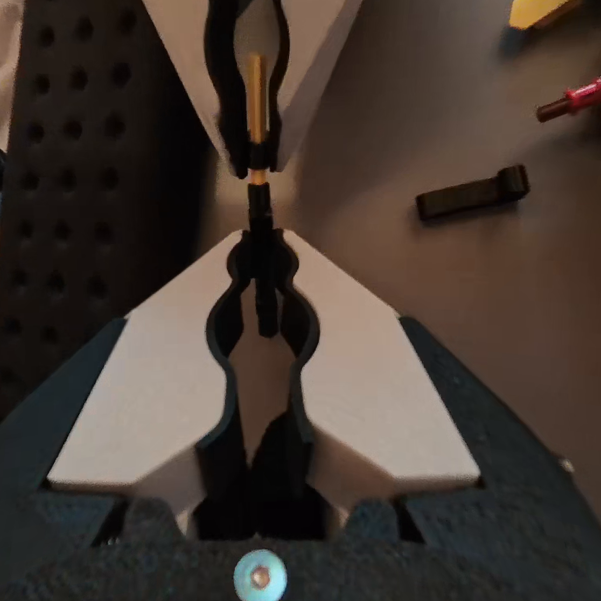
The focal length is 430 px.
<question>Tell me the distance from the viewpoint to the spot at pixel <552, 251>. (in centimetres) No need to be exact. Just the number.</question>
<answer>14</answer>
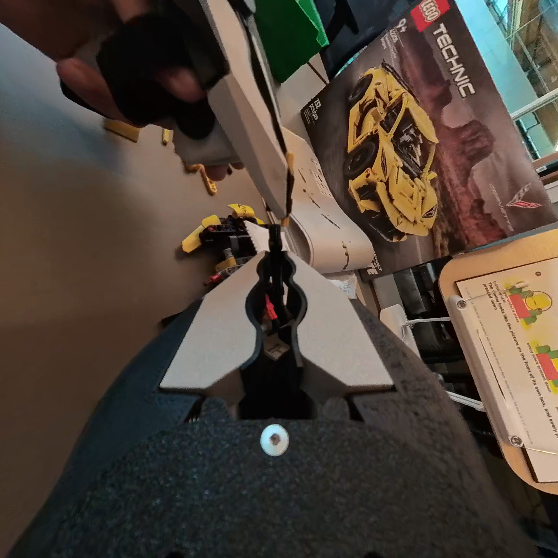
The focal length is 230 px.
<question>Tell me the distance from the viewpoint to the spot at pixel <478, 420>. (in centimetres) No need to be exact. Just the number.</question>
<answer>197</answer>
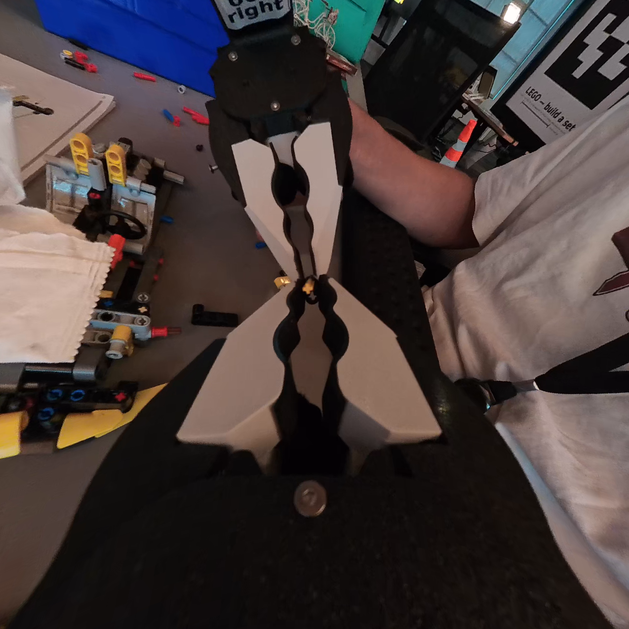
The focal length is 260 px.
<question>Tell me the distance from the viewpoint to the spot at pixel <568, 401>. (in centimetres) No need to be exact. Just the number.</question>
<answer>19</answer>
